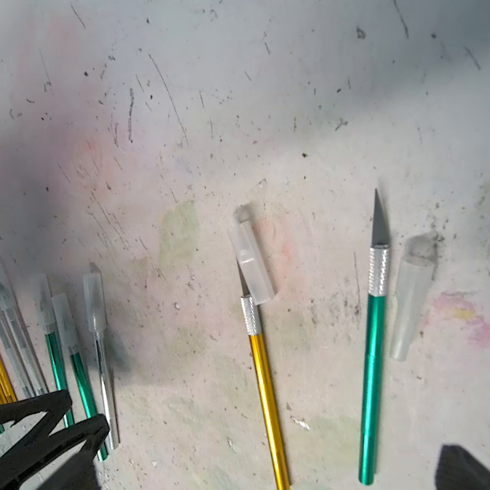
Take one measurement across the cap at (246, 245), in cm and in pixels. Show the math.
Physical span ≈ 4.9 cm
Edge pixels: (236, 209), (263, 302)
Apparent span = sqrt((263 - 236)^2 + (302 - 209)^2) = 97 px
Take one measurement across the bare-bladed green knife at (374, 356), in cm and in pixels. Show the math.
Physical span ≈ 13.0 cm
Edge pixels: (368, 484), (382, 206)
Apparent span = sqrt((382 - 368)^2 + (484 - 206)^2) = 278 px
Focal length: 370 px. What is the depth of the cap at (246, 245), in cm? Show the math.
Depth = focal length * physical span / apparent span = 370 * 4.9 / 97 = 18.7 cm
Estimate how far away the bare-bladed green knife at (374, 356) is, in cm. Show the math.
Depth = focal length * physical span / apparent span = 370 * 13.0 / 278 = 17.3 cm
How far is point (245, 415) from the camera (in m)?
0.23
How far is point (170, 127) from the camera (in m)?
0.21
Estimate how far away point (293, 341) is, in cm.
19.7
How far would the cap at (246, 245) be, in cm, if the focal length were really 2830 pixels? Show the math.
Depth = focal length * physical span / apparent span = 2830 * 4.9 / 97 = 143.0 cm
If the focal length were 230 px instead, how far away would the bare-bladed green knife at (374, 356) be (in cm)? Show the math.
Depth = focal length * physical span / apparent span = 230 * 13.0 / 278 = 10.8 cm
